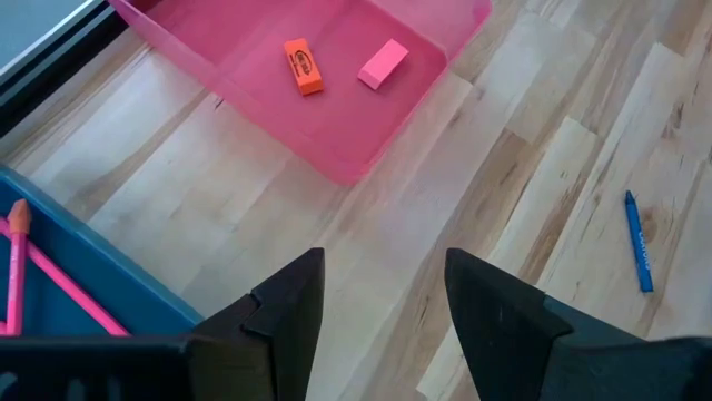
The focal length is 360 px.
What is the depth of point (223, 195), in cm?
28.3
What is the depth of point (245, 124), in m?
0.301
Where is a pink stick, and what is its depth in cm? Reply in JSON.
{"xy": [65, 283], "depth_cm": 24.6}
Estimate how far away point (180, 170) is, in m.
0.284
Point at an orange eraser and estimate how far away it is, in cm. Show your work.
Pixel: (305, 70)
Opposite edges: (293, 40), (314, 92)
Apparent size = sqrt((314 - 293)^2 + (92 - 40)^2) = 56 px
Actual size ≈ 5.1 cm
Distance = focal length * actual size / apparent size = 360 * 5.1 / 56 = 32.8 cm
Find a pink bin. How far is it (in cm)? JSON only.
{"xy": [220, 37], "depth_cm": 31.9}
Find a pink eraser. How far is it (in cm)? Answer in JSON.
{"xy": [376, 70], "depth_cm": 32.0}
